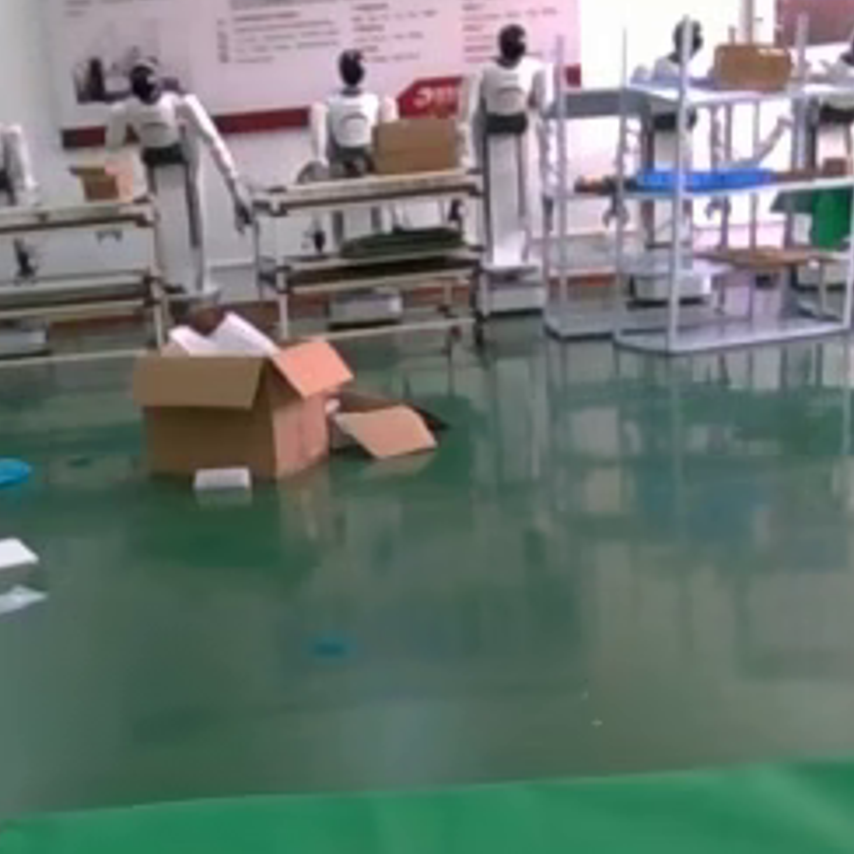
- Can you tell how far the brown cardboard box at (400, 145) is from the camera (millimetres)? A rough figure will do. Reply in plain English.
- The range from the camera to the brown cardboard box at (400, 145) is 6508 mm.
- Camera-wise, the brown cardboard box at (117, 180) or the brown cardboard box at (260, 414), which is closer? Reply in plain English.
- Of the brown cardboard box at (117, 180) and the brown cardboard box at (260, 414), the camera is closer to the brown cardboard box at (260, 414).
